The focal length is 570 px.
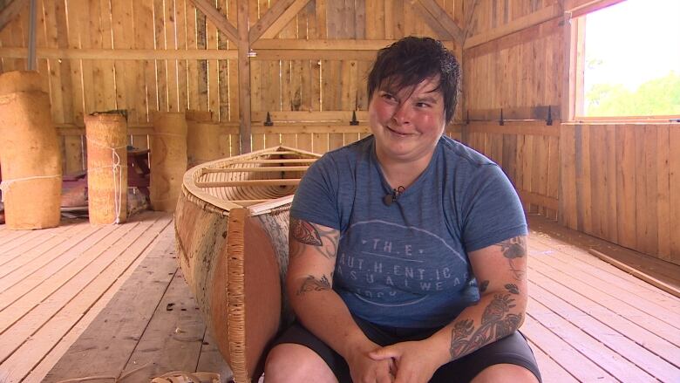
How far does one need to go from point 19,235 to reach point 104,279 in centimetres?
191

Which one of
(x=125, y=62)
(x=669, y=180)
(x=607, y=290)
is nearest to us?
(x=607, y=290)

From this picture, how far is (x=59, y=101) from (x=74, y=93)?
249mm

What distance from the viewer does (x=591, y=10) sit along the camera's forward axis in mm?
5316

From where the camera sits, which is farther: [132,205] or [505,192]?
[132,205]

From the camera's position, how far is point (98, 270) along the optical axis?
410 cm

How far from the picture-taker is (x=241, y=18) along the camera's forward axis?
8.53 meters

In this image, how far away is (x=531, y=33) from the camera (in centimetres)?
660

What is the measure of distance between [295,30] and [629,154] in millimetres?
5506

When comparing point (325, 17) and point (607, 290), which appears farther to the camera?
point (325, 17)

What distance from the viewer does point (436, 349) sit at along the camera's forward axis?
1343mm

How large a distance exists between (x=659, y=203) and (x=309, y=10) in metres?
5.95

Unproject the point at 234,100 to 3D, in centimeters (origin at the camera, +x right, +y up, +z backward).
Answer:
(-163, 139, -877)

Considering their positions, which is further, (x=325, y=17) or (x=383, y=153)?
(x=325, y=17)

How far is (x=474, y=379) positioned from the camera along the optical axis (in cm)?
132

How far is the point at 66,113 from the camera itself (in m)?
8.57

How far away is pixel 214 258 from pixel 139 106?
738 cm

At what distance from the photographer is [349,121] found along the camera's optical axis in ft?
29.3

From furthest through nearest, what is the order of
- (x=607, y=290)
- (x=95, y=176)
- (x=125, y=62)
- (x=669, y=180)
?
1. (x=125, y=62)
2. (x=95, y=176)
3. (x=669, y=180)
4. (x=607, y=290)

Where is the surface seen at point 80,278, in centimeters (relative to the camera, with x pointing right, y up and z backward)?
(-175, -59, -386)

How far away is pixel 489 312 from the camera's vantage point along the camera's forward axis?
141 cm

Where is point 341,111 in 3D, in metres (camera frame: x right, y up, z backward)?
(0.02, 1.25, -8.88)

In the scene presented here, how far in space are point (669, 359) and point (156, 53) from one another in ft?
25.6
